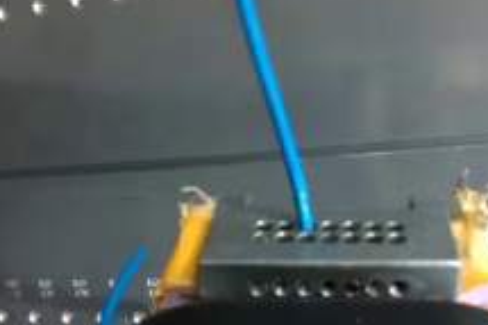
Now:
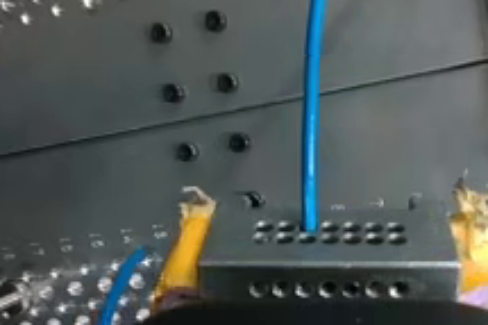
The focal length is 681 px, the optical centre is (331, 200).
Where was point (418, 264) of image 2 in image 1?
moved
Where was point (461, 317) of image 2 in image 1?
on the gripper
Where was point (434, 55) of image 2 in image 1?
out of view
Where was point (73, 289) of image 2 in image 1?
out of view
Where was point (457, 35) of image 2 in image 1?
out of view
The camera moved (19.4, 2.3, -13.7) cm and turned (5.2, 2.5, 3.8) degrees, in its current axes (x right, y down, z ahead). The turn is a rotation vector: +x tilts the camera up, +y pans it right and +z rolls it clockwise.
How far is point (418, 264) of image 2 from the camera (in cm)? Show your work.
In image 1: it moved, so can't triangulate
Depth by eye ≈ 10.4 cm
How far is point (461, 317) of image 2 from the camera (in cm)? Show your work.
In image 1: it moves with the camera, so can't triangulate
Depth by eye ≈ 8.7 cm
